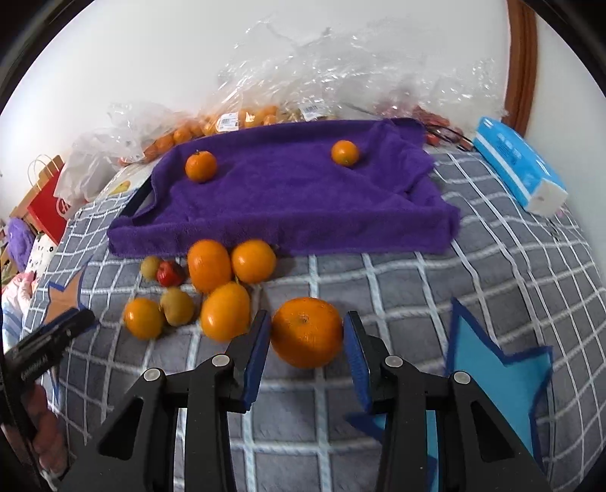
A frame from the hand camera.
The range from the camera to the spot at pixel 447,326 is 133 mm.
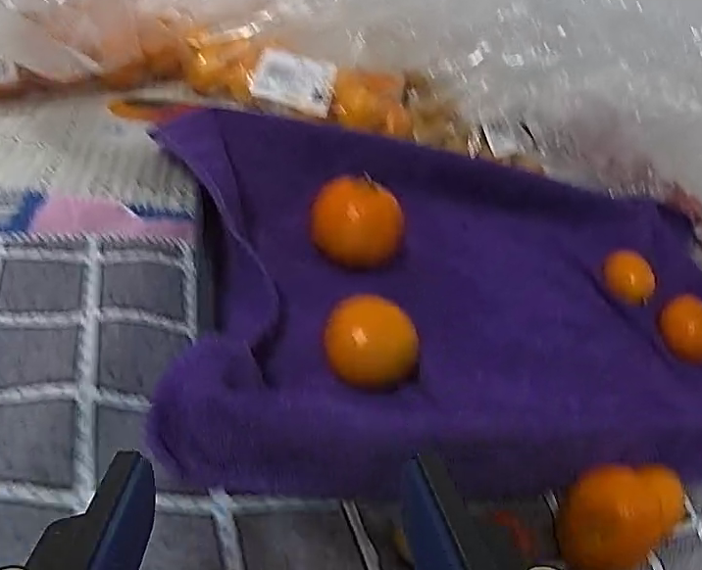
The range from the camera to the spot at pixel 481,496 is 201 mm.
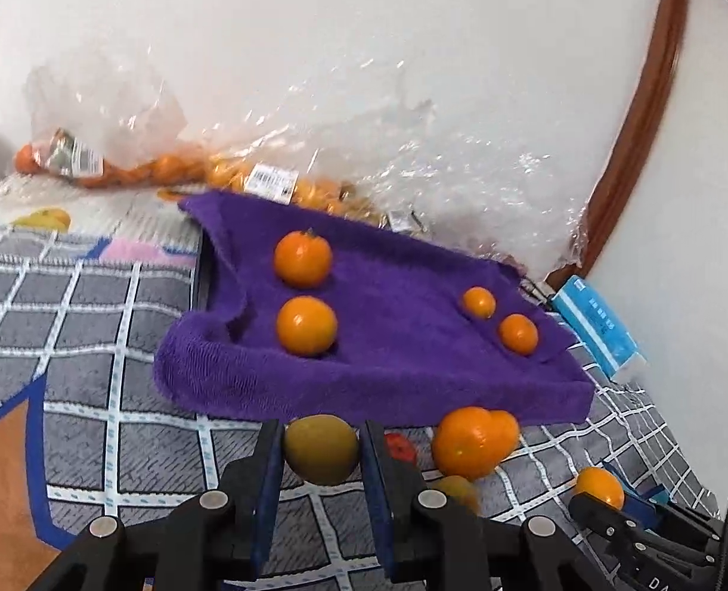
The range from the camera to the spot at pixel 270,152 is 398 mm.
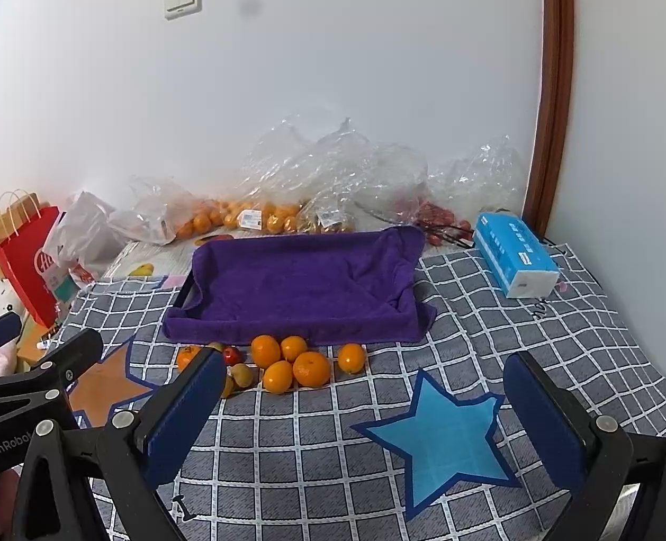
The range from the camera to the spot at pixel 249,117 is 613 mm.
